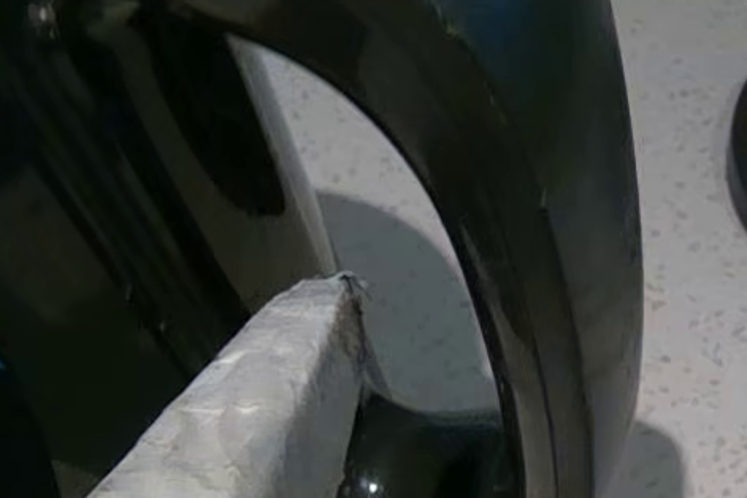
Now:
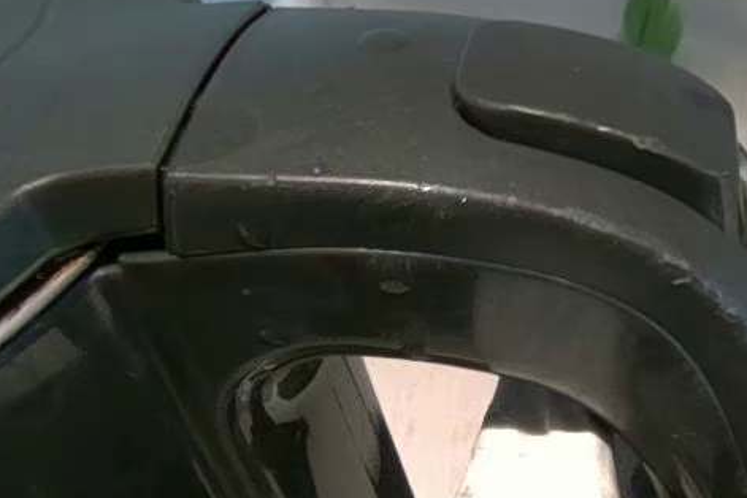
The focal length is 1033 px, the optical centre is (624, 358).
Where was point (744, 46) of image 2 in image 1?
out of view
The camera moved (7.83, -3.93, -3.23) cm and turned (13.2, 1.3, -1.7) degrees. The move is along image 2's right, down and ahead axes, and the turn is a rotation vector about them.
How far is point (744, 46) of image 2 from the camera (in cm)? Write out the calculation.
Same point in image 1: out of view, so can't triangulate
Estimated depth ~ 57.6 cm
